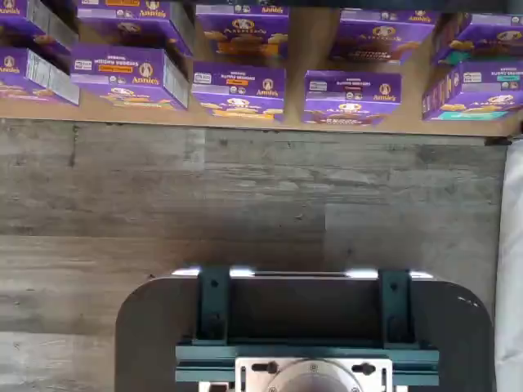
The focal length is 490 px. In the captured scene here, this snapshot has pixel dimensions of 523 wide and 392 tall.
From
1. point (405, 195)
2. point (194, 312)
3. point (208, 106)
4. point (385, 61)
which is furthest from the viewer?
point (405, 195)

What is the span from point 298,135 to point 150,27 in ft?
1.188

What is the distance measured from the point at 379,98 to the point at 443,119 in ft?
0.761

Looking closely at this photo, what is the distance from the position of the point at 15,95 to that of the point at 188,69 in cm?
31.2

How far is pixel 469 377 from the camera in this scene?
0.660 meters

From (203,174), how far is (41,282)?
404 millimetres

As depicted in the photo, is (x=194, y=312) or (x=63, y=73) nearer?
(x=194, y=312)

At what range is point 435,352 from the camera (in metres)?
0.599

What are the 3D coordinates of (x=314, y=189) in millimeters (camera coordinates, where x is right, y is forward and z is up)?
(94, 1004, 31)

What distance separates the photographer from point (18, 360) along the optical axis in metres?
1.030

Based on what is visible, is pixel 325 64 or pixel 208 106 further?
pixel 325 64

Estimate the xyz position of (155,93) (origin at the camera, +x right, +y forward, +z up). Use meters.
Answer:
(-0.180, 0.789, 0.178)

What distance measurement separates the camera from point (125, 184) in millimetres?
1018

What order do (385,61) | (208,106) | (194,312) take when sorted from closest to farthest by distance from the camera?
(194,312) < (208,106) < (385,61)

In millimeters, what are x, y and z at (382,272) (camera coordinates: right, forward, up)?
(148, 644, -88)

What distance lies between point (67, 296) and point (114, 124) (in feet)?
1.209

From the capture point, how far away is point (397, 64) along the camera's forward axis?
91.6cm

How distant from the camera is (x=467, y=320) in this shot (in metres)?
0.662

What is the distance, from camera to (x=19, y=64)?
0.742m

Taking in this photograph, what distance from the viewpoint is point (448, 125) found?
0.919 meters

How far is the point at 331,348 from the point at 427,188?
507 millimetres

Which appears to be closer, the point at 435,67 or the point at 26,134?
the point at 435,67

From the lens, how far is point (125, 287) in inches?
40.14
